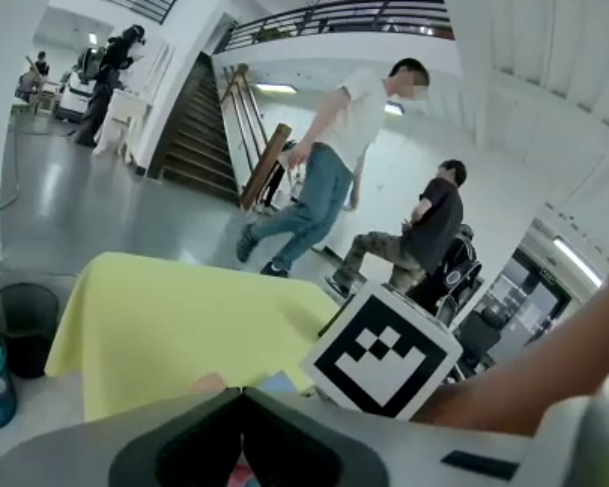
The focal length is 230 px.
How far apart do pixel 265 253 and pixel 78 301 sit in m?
1.856

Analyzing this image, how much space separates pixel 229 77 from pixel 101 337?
5313 millimetres

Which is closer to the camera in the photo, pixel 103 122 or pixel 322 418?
pixel 322 418

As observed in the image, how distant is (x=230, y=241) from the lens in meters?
1.797

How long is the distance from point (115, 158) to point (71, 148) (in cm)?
50.1

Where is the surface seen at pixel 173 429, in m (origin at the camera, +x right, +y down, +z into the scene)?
(-0.041, 0.063, 0.052)

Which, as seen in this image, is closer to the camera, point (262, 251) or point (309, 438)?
point (309, 438)

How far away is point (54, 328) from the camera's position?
402mm

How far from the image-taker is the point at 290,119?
4285mm

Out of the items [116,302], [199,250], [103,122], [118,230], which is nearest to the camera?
[116,302]

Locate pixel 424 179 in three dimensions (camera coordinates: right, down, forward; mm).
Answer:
(1629, -866, 3056)

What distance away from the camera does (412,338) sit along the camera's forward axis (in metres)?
0.112

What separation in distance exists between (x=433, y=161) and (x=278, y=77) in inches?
125.88

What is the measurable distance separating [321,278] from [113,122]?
10.070 feet

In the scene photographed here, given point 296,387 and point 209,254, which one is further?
point 209,254

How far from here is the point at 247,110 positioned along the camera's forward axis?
134.66 inches

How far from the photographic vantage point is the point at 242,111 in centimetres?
351.3

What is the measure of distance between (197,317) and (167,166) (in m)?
2.604

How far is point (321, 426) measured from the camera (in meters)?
0.067

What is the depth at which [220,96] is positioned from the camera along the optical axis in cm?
398.2

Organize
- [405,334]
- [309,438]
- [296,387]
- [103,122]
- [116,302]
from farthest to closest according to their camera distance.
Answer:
[103,122] > [296,387] > [116,302] > [405,334] > [309,438]

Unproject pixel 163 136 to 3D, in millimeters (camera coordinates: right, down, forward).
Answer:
(-1323, -1133, 1892)

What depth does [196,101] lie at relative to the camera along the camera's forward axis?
3.229 meters
